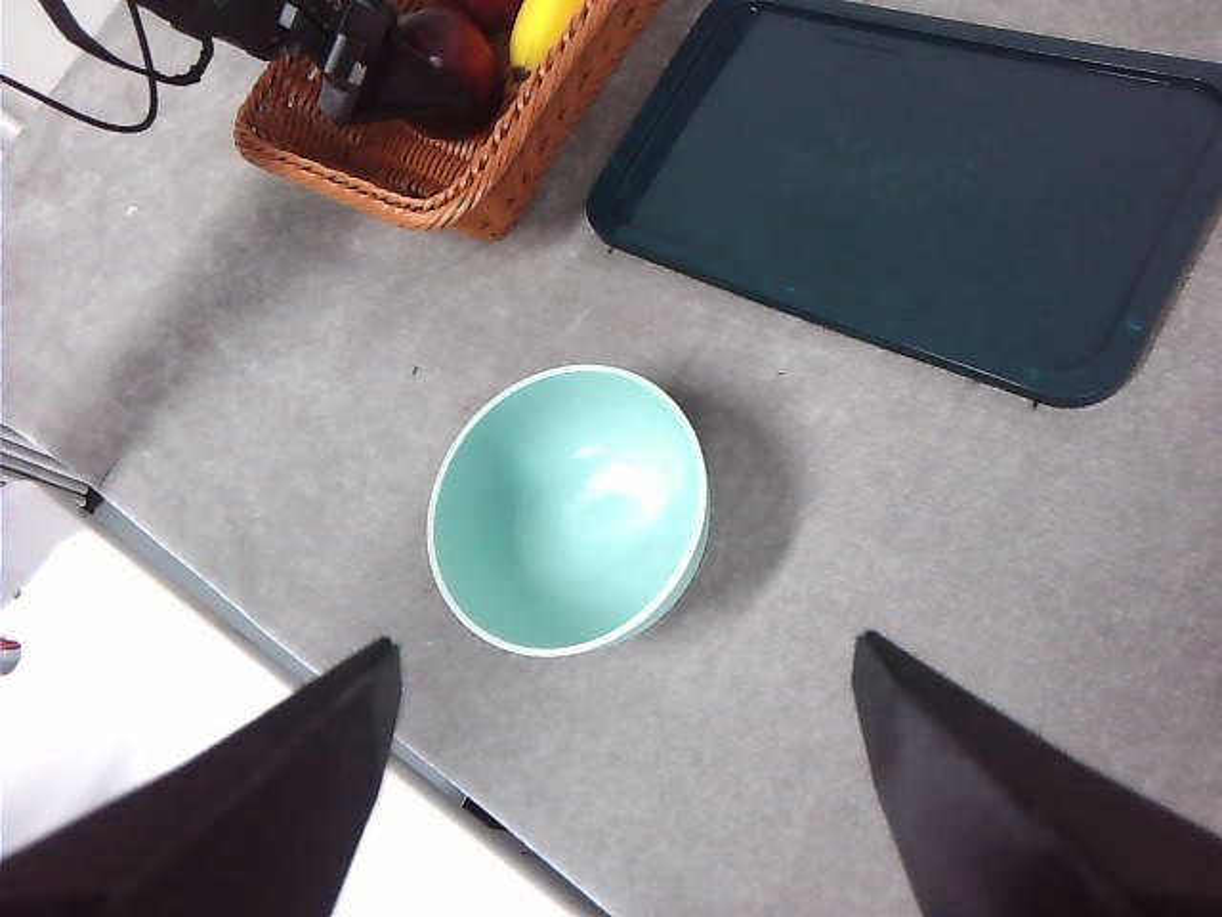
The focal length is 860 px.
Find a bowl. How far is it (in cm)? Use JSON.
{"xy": [569, 491], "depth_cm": 39.9}
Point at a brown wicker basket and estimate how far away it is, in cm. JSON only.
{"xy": [413, 180], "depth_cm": 50.0}
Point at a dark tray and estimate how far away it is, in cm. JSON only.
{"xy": [978, 199], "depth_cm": 37.6}
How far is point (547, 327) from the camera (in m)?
0.44
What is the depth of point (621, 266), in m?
0.44
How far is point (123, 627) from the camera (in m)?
0.47
